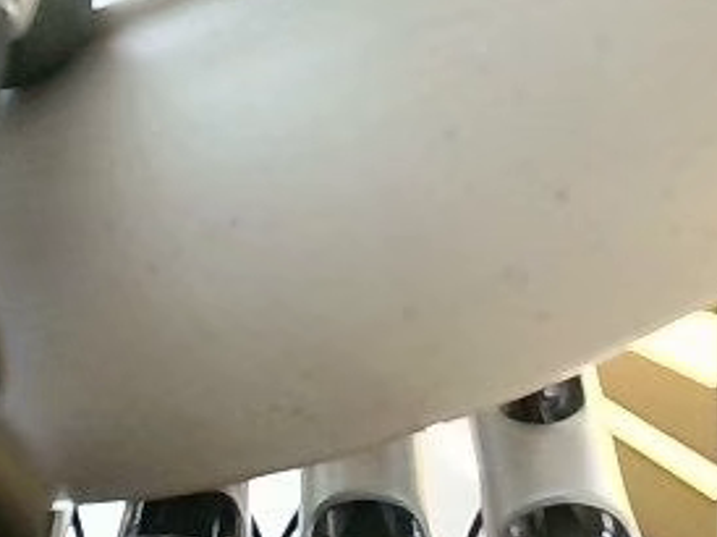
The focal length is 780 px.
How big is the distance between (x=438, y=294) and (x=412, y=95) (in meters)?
0.02

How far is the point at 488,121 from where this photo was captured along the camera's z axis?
0.273ft

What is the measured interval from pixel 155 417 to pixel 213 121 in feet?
0.11

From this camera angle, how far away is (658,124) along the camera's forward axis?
0.08 meters

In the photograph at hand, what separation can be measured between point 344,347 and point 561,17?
0.04m

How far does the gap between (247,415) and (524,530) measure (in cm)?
3.5

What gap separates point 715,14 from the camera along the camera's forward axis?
8.5 centimetres

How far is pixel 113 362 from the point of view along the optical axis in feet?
0.28

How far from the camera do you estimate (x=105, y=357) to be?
8.5 cm

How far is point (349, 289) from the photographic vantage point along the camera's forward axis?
0.08 metres

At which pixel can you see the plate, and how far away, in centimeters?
[532,108], 8.3 centimeters

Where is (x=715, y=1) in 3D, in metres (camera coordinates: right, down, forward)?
(0.035, -0.026, 0.085)

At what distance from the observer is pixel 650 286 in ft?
0.28

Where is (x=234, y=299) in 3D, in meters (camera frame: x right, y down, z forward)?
(-0.014, 0.003, 0.083)

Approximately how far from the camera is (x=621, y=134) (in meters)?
0.08
